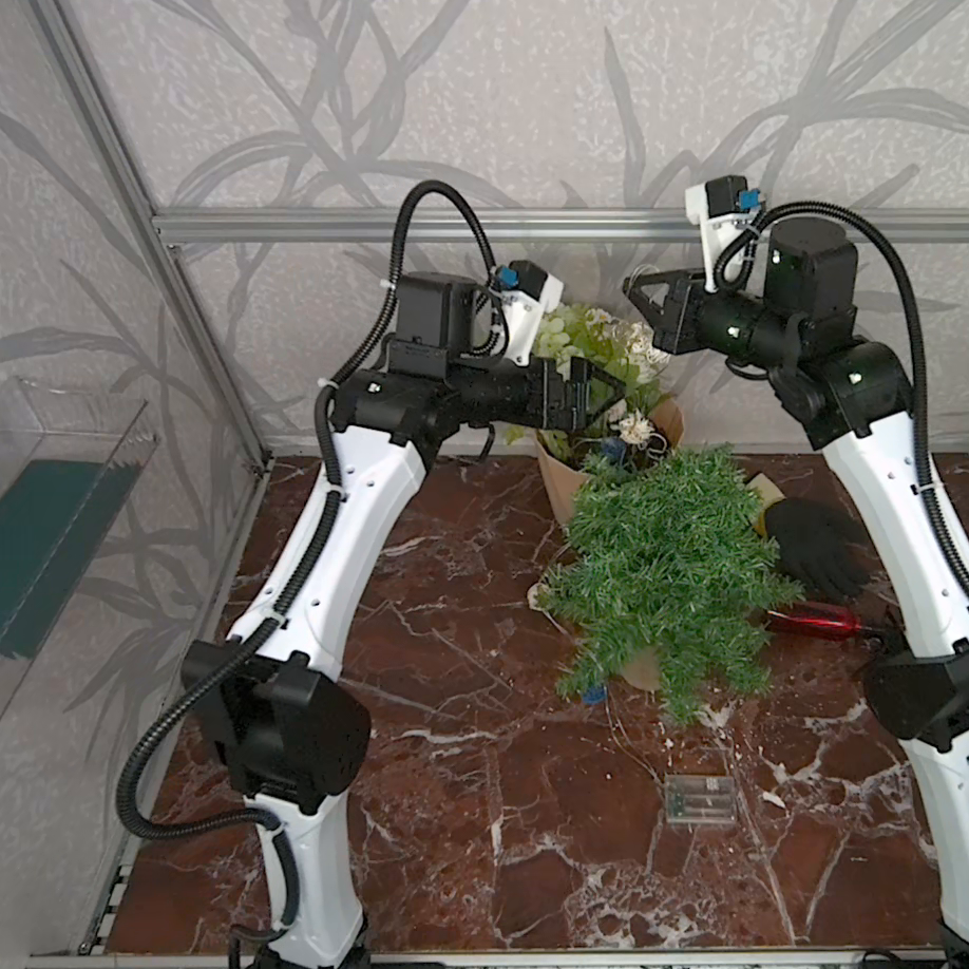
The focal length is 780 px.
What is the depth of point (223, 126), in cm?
88.6
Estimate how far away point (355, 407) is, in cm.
58.2
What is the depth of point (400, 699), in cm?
96.9
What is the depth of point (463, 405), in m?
0.67
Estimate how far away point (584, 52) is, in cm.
83.6
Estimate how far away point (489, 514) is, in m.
1.16
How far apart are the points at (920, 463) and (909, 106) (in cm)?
53.0
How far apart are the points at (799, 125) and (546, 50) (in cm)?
29.9
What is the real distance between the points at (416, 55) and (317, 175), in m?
0.19
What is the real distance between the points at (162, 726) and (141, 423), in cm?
43.0
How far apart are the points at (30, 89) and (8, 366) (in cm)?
28.3
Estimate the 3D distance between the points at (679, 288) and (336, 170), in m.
0.52
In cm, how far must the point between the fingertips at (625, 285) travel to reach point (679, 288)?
10.6
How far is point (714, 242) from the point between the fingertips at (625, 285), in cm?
11.0
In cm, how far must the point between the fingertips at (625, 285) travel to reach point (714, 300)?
11.2
